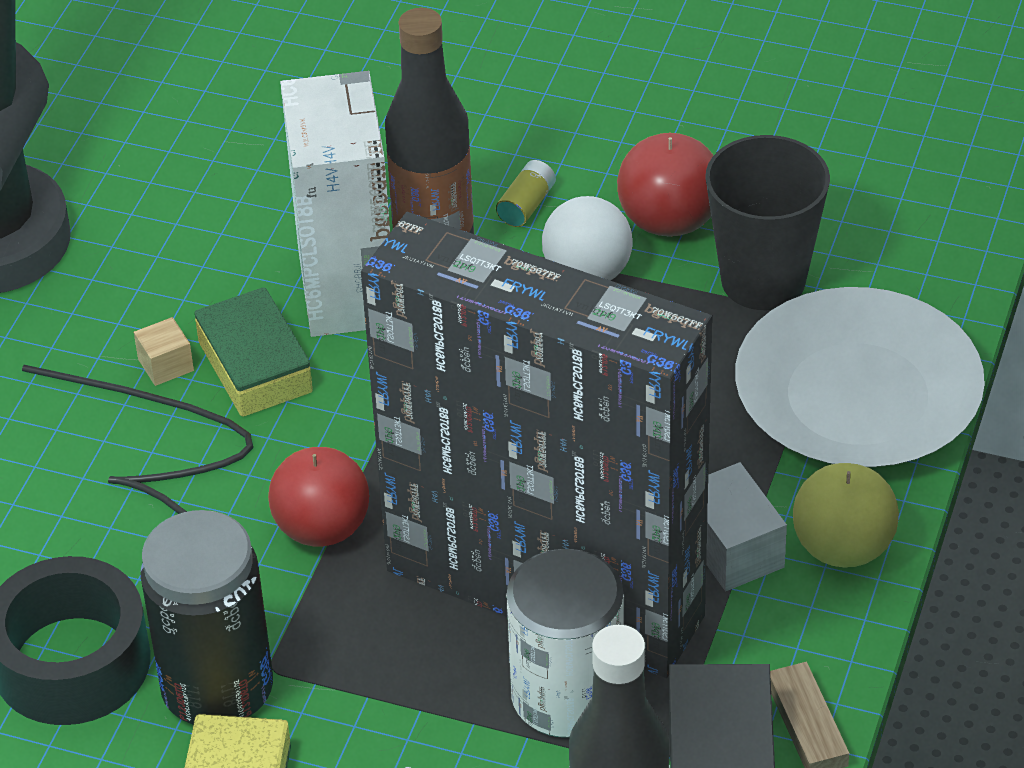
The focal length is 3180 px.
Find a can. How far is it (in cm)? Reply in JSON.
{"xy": [558, 634], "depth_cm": 199.0}
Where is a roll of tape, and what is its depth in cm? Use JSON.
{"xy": [85, 676], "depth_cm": 205.8}
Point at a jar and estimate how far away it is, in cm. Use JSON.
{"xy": [206, 616], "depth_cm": 199.6}
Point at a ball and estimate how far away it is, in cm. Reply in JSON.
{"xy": [588, 237], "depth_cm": 230.7}
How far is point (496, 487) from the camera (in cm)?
204.6
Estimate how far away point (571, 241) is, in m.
2.309
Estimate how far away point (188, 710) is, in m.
2.069
